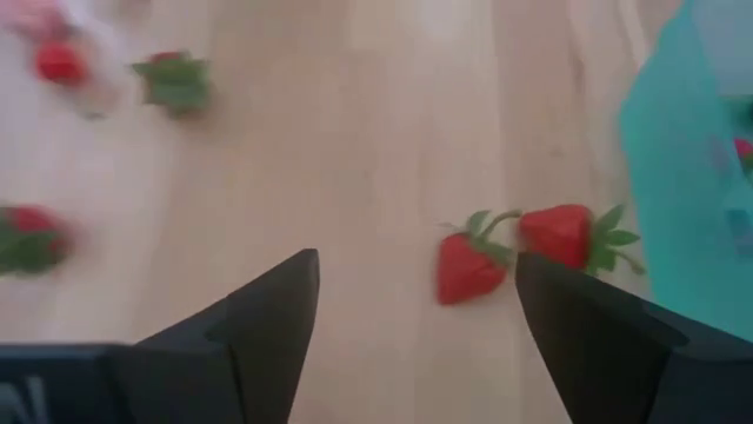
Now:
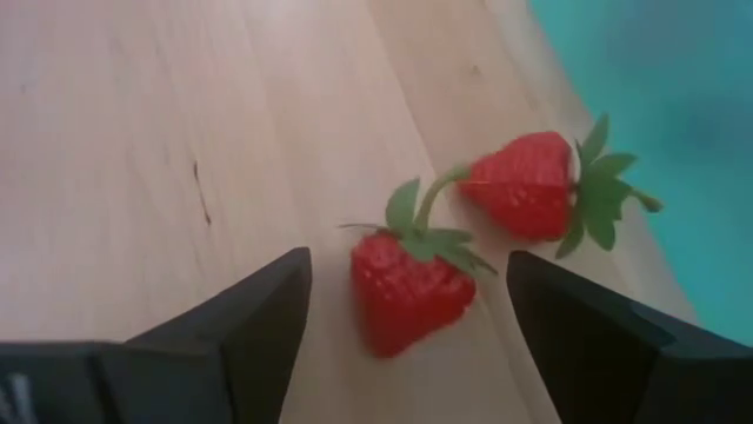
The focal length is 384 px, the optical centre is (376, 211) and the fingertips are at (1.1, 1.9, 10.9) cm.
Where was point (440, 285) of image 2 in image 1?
[482, 270]
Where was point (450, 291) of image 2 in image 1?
[486, 275]
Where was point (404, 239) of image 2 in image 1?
[470, 240]
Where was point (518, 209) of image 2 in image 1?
[546, 245]
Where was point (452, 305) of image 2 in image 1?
[488, 282]
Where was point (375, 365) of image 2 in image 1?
[437, 308]
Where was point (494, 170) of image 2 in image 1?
[537, 219]
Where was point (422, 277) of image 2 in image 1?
[473, 262]
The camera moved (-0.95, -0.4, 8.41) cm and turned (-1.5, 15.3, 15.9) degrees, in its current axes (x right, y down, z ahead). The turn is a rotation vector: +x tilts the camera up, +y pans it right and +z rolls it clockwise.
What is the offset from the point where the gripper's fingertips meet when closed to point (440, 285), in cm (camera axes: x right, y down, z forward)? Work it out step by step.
Same point in image 1: (482, 270)
Lens distortion: small
With the camera's turn undone = (482, 270) rotated by (1.5, -15.3, -15.9) degrees = (388, 242)
Shift in x = 388 - 440 = -52 px
Pixels from centre = 388 - 376 = 12 px
Depth = (focal length × move right - pixels from centre × move ahead) / shift = (384 × (-0.95) - 12 × 8.41) / (-52) = (-364.8 - 100.92) / (-52) = -465.72 / (-52) = 9.0 cm
Right of the camera = (x - centre x) × depth / focal length = (440 - 376) × 9.0 / 384 = 1.5 cm
Down from the camera = (y - centre y) × depth / focal length = (285 - 211) × 9.0 / 384 = 1.7 cm
From the fingertips = (right, down, depth) - fingertips = (1.5, 1.7, 9.0) - (1.1, 1.9, 10.9) = (0.4, -0.2, -1.9) cm
Between the fingers? yes
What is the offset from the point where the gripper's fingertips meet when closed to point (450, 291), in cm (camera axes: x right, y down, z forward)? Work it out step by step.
Same point in image 1: (486, 275)
Lens distortion: small
With the camera's turn undone = (486, 275) rotated by (1.5, -15.3, -15.9) degrees = (393, 245)
Shift in x = 393 - 450 = -57 px
Pixels from centre = 393 - 376 = 17 px
Depth = (focal length × move right - pixels from centre × move ahead) / shift = (384 × (-0.95) - 17 × 8.41) / (-57) = (-364.8 - 142.97) / (-57) = -507.77 / (-57) = 8.9 cm
Right of the camera = (x - centre x) × depth / focal length = (450 - 376) × 8.9 / 384 = 1.7 cm
Down from the camera = (y - centre y) × depth / focal length = (291 - 211) × 8.9 / 384 = 1.9 cm
From the fingertips = (right, down, depth) - fingertips = (1.7, 1.9, 8.9) - (1.1, 1.9, 10.9) = (0.6, 0.0, -2.0) cm
Between the fingers? yes
